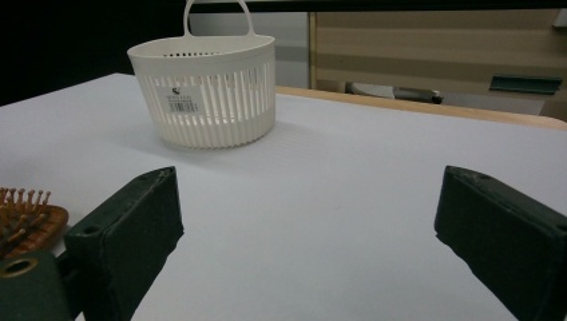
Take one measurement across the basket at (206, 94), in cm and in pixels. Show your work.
Actual size ≈ 14.4 cm
Edges: (135, 74), (274, 74)
Size in pixels = 274 − 135 = 139 px
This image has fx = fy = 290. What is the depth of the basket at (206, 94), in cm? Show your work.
Distance from the camera = focal length × actual size / size in pixels = 290 × 14.4 / 139 = 30.0 cm
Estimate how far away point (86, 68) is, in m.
1.326
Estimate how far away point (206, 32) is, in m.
1.642
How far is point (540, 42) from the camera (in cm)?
105.9
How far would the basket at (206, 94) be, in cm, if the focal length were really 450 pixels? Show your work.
Distance from the camera = focal length × actual size / size in pixels = 450 × 14.4 / 139 = 46.6 cm
